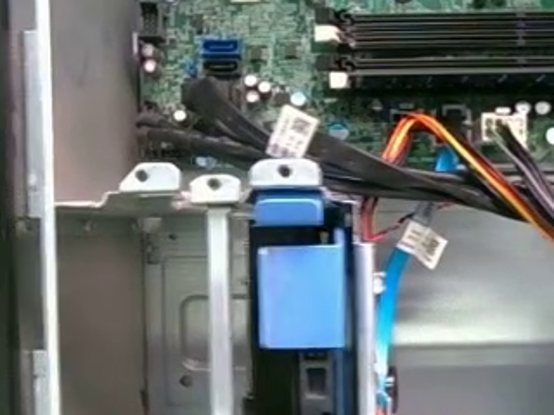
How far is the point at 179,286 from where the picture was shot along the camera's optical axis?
1.097 ft

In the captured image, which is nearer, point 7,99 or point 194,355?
point 7,99

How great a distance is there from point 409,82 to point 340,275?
0.487 ft

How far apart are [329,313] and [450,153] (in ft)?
0.407

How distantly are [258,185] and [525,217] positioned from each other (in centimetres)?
12.7

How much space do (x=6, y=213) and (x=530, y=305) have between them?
0.247 m

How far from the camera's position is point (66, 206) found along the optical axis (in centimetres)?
18.5

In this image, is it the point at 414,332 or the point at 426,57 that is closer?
the point at 426,57

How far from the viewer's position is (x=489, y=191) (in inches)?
10.15

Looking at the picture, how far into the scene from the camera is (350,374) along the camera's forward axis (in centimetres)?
18.3

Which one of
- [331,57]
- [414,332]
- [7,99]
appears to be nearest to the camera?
[7,99]

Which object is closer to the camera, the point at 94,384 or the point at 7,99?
the point at 7,99

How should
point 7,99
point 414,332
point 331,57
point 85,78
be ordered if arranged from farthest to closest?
point 414,332, point 331,57, point 85,78, point 7,99

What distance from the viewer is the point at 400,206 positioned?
0.889 ft

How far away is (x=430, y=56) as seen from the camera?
0.999 ft

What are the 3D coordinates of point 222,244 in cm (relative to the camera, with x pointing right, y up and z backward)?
(-1.4, -1.0, -17.9)

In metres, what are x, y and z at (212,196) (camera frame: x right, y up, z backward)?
(-0.016, 0.003, -0.176)

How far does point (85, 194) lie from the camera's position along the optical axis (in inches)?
9.83

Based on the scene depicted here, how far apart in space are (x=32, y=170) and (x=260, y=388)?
7.8 cm

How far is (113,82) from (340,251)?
0.152 meters

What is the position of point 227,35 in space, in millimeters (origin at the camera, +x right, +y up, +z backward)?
(-22, 78, -321)

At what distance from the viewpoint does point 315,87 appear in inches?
12.44

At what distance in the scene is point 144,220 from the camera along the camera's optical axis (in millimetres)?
336
